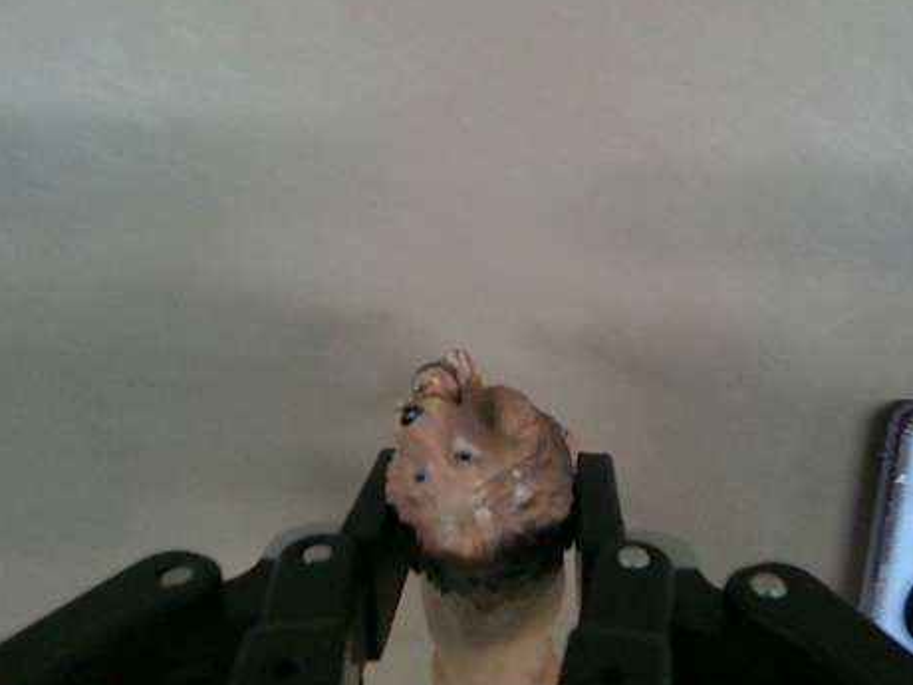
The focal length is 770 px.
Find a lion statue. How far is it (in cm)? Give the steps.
Location: (483, 477)
Opposite edges: (407, 528), (560, 528)
Span in pixels = 560 - 407 = 153 px
Physical span: about 2.6 cm
Distance from the camera = focal length * physical span / span in pixels = 770 * 2.6 / 153 = 13.1 cm
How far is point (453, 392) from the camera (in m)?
0.140
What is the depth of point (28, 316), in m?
0.240
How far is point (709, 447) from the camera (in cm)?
25.1
